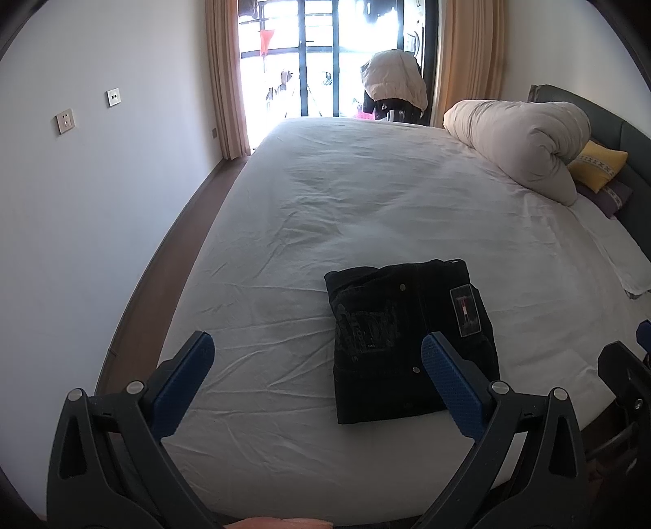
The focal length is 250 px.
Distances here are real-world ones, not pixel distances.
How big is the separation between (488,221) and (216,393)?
2.447 ft

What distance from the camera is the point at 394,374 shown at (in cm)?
26.2

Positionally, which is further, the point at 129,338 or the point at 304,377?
the point at 129,338

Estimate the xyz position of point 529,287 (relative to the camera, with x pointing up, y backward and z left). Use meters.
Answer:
(-0.053, -0.417, -0.466)

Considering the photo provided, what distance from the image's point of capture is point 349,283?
34.6 cm

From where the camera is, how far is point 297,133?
106.3 cm

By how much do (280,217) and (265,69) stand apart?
272.9cm

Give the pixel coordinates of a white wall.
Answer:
(81,183)

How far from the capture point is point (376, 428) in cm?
25.2

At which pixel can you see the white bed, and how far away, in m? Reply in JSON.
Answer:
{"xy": [366, 195], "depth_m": 0.635}

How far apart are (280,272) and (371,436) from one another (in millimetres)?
299

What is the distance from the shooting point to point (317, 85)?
2.311 metres

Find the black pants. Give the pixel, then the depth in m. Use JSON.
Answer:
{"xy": [411, 338], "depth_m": 0.292}

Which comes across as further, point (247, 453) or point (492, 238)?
point (492, 238)

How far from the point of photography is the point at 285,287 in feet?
1.342

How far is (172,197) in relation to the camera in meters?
1.800

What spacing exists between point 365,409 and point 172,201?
214.4cm

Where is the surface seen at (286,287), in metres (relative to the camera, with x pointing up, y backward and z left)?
(-0.038, -0.409, 0.056)

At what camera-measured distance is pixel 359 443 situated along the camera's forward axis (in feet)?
0.784

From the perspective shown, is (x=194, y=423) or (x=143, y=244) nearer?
(x=194, y=423)
